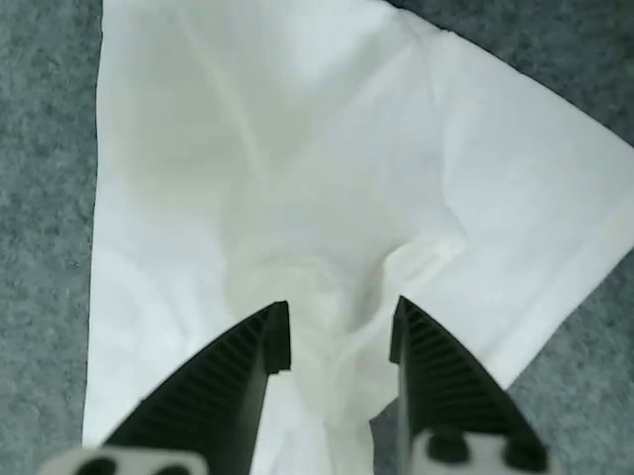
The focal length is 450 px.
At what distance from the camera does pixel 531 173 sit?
0.523ft

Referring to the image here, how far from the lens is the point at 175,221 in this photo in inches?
7.34

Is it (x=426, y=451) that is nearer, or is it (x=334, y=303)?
(x=426, y=451)

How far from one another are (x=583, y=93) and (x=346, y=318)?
0.116m

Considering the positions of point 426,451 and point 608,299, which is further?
point 608,299

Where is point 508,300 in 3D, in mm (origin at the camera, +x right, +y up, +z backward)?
(79, -26, -177)

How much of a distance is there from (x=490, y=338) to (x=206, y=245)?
12.2 cm

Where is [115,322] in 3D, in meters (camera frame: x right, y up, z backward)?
(-0.088, -0.041, -0.208)

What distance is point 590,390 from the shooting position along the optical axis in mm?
188

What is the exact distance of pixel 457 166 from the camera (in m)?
0.161

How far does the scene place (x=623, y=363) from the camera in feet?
0.597

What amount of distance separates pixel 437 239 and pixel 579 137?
5.8 cm

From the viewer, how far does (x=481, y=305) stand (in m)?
0.179

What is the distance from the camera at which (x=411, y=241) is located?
0.171m

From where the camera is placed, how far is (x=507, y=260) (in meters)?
0.171

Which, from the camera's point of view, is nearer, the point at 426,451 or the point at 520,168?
the point at 426,451

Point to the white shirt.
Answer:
[296, 147]

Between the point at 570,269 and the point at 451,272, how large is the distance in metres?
0.043
